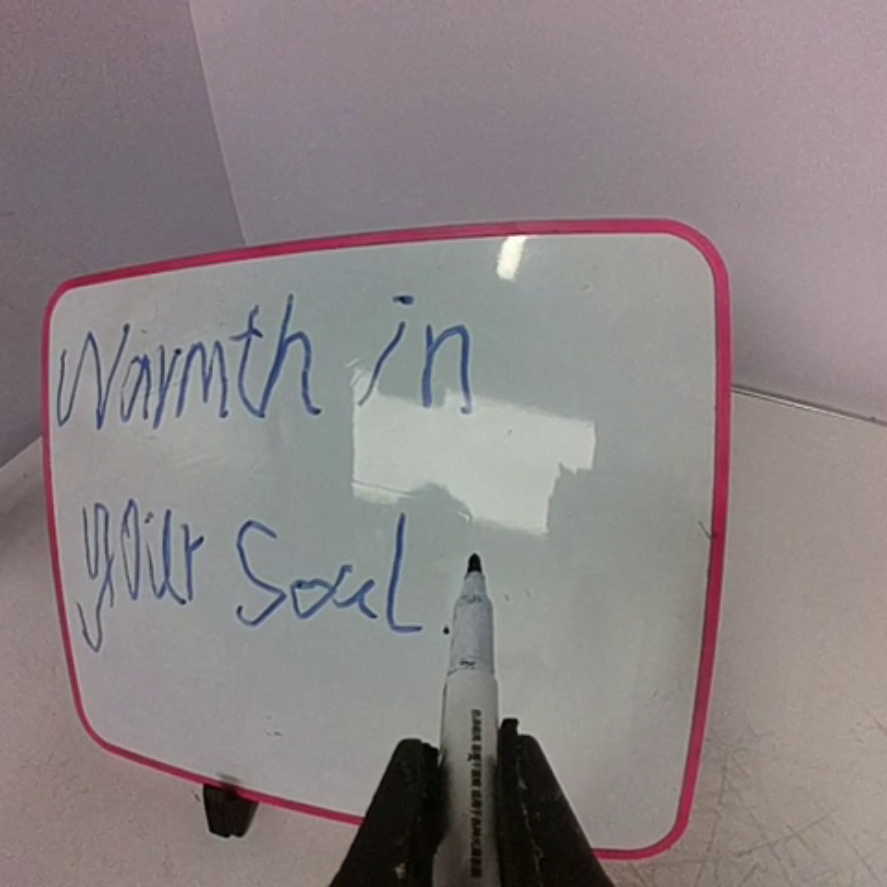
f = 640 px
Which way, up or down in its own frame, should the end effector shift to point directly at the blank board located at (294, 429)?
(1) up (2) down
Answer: 2
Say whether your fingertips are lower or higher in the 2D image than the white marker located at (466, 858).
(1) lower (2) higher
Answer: 2
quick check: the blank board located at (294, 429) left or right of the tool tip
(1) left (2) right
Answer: 1
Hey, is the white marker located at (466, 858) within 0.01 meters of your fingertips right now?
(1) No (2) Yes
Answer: 1
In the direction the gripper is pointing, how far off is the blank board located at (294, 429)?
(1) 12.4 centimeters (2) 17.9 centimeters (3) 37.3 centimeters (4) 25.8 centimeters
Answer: 2
